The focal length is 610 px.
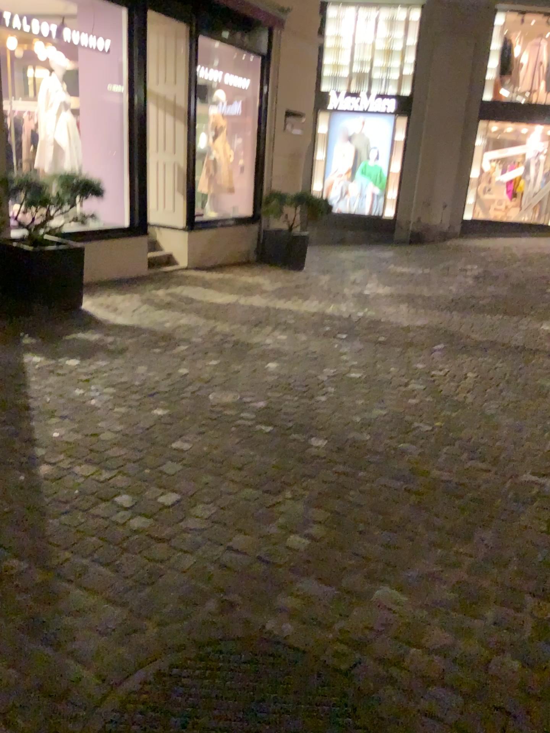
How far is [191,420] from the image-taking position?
10.8ft

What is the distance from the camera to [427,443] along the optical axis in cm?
308

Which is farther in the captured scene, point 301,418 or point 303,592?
point 301,418

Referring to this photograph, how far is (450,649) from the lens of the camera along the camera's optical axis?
1.68 m

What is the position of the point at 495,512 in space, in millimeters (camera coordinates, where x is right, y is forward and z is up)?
(890, 2432, -619)

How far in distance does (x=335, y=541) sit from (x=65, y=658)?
989 mm

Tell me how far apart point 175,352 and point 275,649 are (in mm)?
3219

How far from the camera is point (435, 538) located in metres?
2.25

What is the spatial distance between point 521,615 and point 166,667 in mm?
1065

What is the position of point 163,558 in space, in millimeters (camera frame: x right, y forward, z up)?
(-377, 2066, -682)

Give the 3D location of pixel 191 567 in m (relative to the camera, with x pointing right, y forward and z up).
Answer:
(-0.27, 2.02, -0.70)

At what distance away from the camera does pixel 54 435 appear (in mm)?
3045

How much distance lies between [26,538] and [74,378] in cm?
192

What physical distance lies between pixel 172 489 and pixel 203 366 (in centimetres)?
186

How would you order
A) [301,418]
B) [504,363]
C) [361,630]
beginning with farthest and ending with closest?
[504,363], [301,418], [361,630]

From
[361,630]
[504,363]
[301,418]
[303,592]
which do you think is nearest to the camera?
[361,630]

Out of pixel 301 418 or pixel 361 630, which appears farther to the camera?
pixel 301 418

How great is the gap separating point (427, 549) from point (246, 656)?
82 centimetres

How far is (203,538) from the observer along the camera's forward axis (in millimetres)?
2199

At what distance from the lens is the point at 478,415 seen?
350cm

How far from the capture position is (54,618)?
5.80 ft

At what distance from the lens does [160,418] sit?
3.31 m
